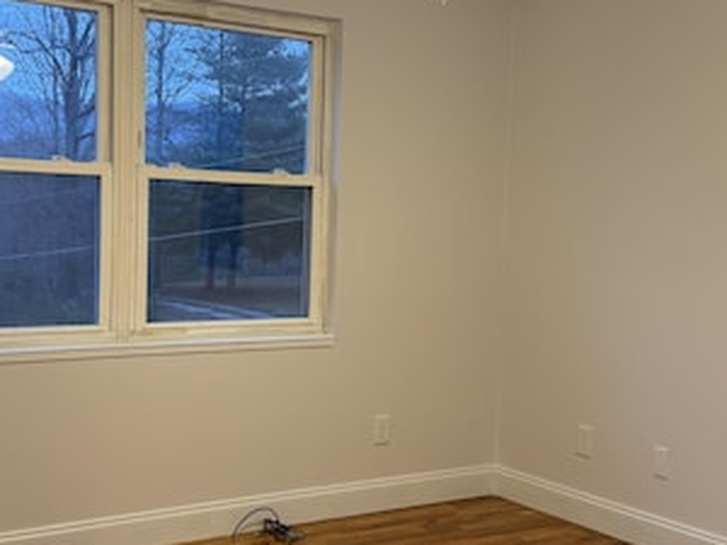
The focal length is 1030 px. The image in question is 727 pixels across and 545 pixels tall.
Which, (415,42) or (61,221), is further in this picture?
(415,42)

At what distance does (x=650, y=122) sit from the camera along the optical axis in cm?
408

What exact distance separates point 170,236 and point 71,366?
652mm

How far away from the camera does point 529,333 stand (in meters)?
4.64

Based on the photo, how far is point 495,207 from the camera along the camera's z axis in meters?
4.74

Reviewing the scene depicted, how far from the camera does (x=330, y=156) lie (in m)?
4.30

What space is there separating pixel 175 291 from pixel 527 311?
1600 mm

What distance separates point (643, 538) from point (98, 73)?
2.77 metres

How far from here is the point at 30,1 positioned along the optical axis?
144 inches

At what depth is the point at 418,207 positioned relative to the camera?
14.8ft

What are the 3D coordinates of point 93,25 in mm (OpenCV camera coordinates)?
(-995, -909, 3796)

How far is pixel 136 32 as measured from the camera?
3.84 m

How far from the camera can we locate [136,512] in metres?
3.86

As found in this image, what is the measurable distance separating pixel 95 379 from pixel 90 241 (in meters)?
0.52

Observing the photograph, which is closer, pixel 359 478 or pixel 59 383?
pixel 59 383

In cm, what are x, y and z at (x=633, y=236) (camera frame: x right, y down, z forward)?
(108, -14, 416)

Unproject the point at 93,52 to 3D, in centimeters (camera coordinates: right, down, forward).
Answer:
(-100, -81, 380)

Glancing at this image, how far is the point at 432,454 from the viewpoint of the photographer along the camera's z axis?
4.64 meters

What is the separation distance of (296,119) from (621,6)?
4.57 feet

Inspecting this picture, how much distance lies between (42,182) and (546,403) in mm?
2327
